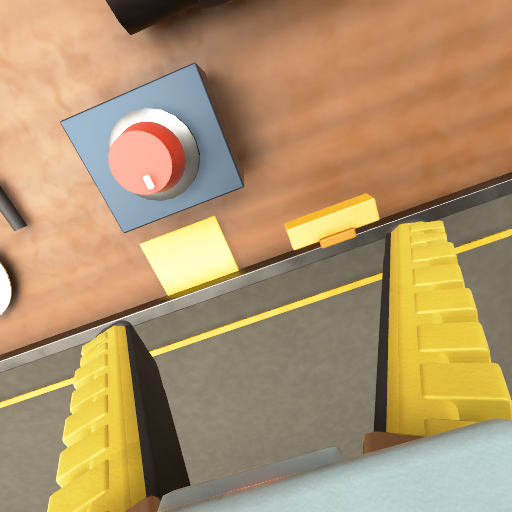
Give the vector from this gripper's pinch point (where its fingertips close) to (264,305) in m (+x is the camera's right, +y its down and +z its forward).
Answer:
(0.035, 0.201, 1.344)

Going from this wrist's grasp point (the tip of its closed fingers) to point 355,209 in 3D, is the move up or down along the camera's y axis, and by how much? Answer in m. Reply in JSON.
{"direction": "up", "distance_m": 0.064}

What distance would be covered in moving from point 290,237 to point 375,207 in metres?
0.087

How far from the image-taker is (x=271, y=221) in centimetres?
44.1

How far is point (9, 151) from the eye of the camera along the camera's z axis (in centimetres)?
39.5

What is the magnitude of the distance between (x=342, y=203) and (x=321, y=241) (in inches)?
1.82

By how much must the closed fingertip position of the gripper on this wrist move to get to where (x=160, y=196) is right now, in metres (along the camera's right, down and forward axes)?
(-0.098, -0.079, 0.193)

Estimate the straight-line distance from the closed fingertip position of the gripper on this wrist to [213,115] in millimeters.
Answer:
236

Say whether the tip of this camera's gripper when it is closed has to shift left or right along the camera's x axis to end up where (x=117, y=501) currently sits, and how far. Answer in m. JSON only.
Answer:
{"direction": "left", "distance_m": 0.030}

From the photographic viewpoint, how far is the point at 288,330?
154.2 cm

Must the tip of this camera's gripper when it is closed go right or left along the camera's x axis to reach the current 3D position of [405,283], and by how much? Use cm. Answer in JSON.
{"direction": "right", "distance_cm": 3.8}

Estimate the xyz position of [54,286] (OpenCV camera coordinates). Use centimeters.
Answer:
(-28.3, 4.3, 46.8)

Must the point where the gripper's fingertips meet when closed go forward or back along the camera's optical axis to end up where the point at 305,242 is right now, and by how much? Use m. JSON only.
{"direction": "forward", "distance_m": 0.195}

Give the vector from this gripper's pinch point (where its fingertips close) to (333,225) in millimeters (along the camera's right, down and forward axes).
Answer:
(74, -49, 189)

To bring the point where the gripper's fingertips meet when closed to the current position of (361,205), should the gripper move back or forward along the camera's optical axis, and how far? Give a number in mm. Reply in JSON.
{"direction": "forward", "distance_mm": 182}

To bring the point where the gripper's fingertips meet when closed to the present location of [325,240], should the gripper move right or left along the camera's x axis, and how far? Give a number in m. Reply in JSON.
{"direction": "right", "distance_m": 0.066}

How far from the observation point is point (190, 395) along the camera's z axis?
1677 millimetres

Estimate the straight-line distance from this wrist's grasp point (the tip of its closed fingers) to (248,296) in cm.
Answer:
133.3

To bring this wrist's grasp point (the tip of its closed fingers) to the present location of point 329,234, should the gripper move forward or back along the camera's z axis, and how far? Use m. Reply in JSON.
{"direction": "forward", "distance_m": 0.193}

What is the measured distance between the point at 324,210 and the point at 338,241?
0.036 metres
